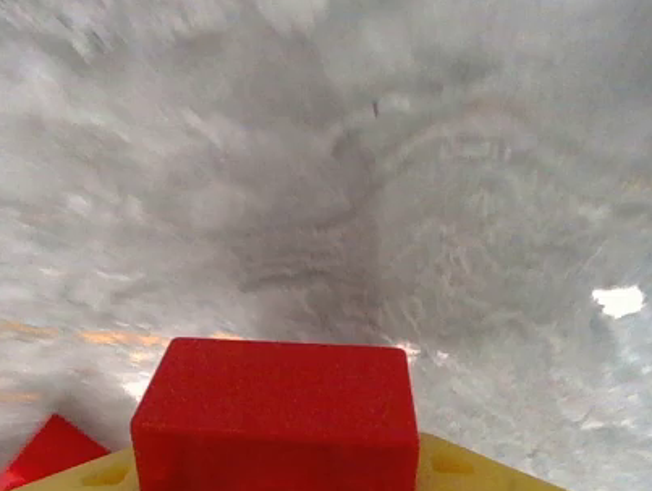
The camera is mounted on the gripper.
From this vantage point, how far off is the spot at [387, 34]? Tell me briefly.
The spot at [387, 34] is at a depth of 10.3 cm.
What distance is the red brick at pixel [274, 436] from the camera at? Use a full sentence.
From the lens, the red brick at pixel [274, 436] is about 6.6 cm away.
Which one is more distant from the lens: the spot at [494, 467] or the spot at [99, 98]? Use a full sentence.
Of the pair the spot at [494, 467] and the spot at [99, 98], the one farther out is the spot at [99, 98].
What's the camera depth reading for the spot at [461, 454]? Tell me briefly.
The depth of the spot at [461, 454] is 8.5 cm.
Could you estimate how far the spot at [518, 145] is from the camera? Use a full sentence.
The spot at [518, 145] appears at a camera distance of 10.7 cm.
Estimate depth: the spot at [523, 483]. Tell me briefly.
The spot at [523, 483] is at a depth of 7.8 cm.
